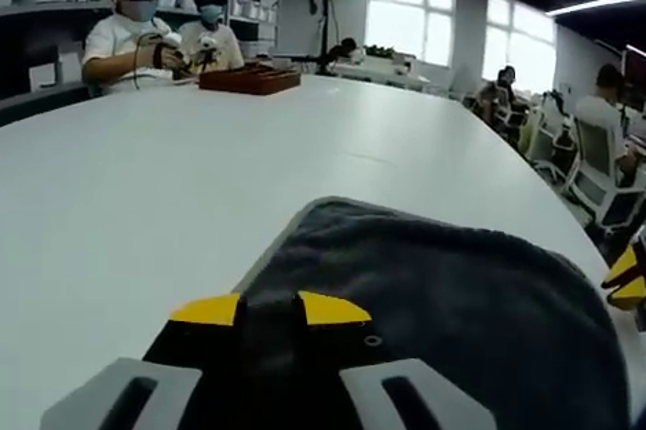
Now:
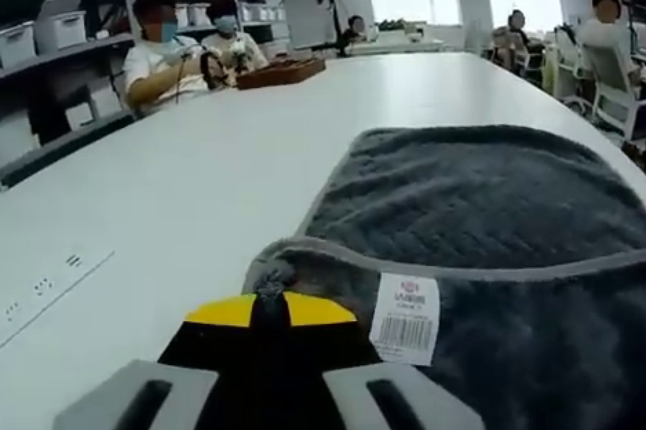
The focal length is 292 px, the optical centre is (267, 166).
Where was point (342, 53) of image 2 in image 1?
[322, 70]
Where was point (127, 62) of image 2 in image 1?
[91, 35]
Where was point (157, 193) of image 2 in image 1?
[41, 226]
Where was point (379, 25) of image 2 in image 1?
[367, 49]
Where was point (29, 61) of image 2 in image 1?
[4, 9]
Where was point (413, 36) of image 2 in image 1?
[400, 68]
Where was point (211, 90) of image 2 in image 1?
[174, 80]
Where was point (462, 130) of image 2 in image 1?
[450, 229]
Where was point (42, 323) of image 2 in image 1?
out of view
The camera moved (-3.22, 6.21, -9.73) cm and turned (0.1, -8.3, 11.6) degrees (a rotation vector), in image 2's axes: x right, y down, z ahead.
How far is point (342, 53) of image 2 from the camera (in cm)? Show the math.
Match in image 1: (322, 70)
Lens distortion: too large to triangulate
Depth: about 185.8 cm
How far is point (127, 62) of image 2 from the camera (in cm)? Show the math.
Match in image 1: (91, 35)
Lens distortion: too large to triangulate
Depth: about 118.2 cm
